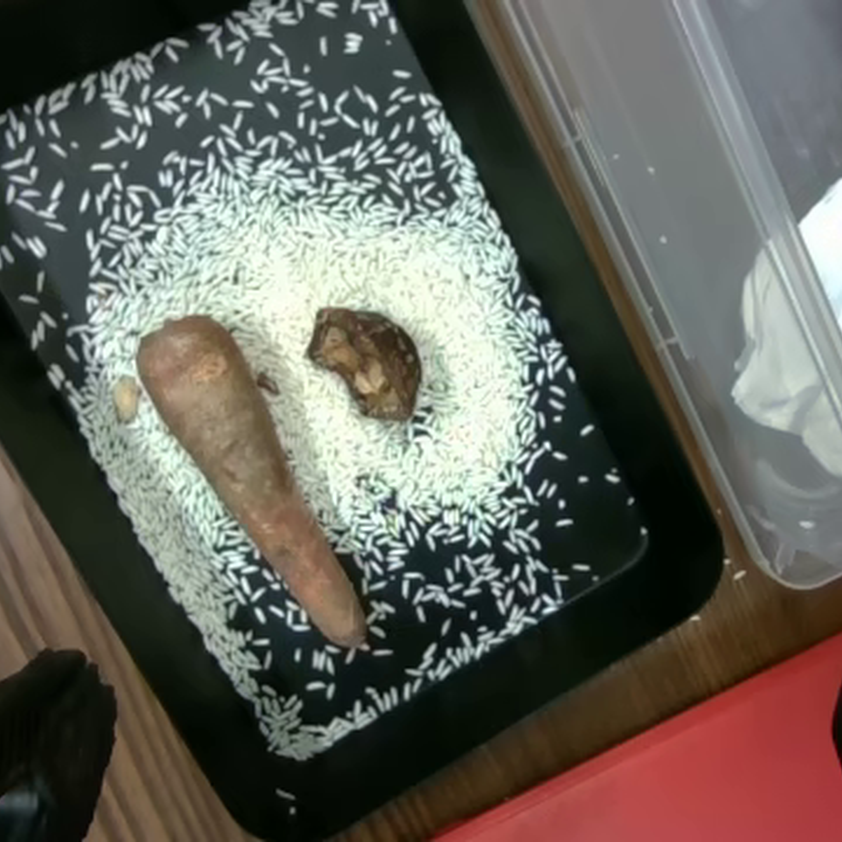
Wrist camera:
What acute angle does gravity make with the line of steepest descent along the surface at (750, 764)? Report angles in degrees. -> 88
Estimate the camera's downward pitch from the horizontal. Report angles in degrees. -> 82
